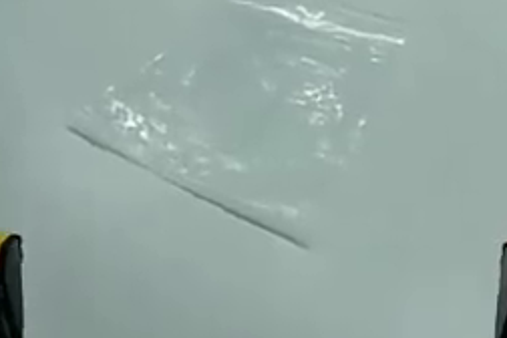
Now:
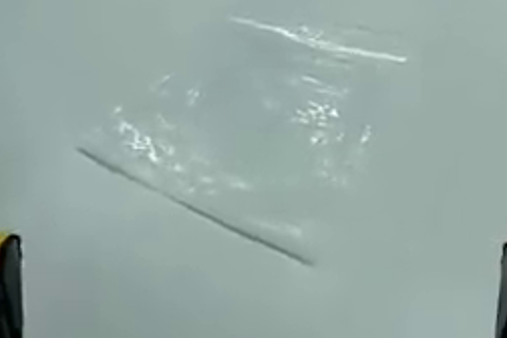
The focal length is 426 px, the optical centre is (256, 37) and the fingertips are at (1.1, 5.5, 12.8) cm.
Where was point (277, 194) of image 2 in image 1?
[272, 176]
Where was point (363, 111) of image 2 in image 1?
[360, 93]
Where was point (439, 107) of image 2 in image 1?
[438, 91]
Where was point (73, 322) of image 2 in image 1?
[68, 316]
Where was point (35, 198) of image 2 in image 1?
[28, 181]
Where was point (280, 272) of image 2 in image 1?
[275, 256]
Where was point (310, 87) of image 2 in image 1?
[308, 68]
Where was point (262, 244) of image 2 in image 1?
[257, 226]
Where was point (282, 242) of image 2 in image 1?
[278, 224]
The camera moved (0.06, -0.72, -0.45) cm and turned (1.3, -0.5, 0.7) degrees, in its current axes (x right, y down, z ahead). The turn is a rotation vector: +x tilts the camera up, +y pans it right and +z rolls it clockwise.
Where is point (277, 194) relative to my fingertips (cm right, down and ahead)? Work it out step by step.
Match in image 1: (272, 176)
Lens distortion: small
With the camera's turn undone = (272, 176) rotated by (-1.3, 0.5, -0.7) degrees = (278, 187)
Disparity in y = 187 - 194 = -7 px, too small to triangulate
Estimated depth ≈ 23.1 cm
Right of the camera ≈ 1.1 cm
Down from the camera ≈ 9.0 cm
Offset = (right, down, depth) - fingertips = (1.1, 9.0, 23.1) - (1.1, 5.5, 12.8) = (0.0, 3.5, 10.3) cm
Between the fingers? no
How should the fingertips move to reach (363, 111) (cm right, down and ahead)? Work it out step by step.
Match in image 1: (360, 93)
Lens distortion: small
With the camera's turn undone = (360, 93) rotated by (-1.3, 0.5, -0.7) degrees = (365, 102)
Disparity in y = 102 - 111 = -9 px, too small to triangulate
Estimated depth ≈ 29.2 cm
Right of the camera ≈ 7.5 cm
Down from the camera ≈ 5.2 cm
Offset = (right, down, depth) - fingertips = (7.5, 5.2, 29.2) - (1.1, 5.5, 12.8) = (6.4, -0.3, 16.4) cm
Between the fingers? no
